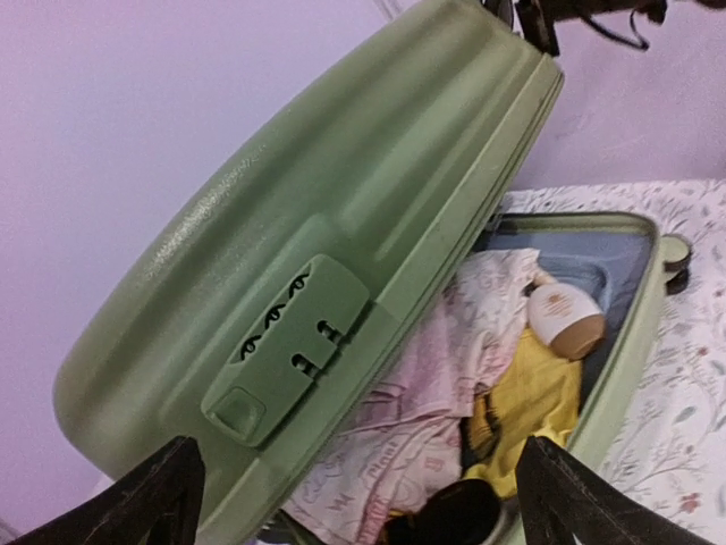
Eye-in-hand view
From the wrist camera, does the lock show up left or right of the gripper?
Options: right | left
left
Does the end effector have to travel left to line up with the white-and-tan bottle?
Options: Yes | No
No
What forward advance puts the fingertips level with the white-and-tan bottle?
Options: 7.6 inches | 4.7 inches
7.6 inches
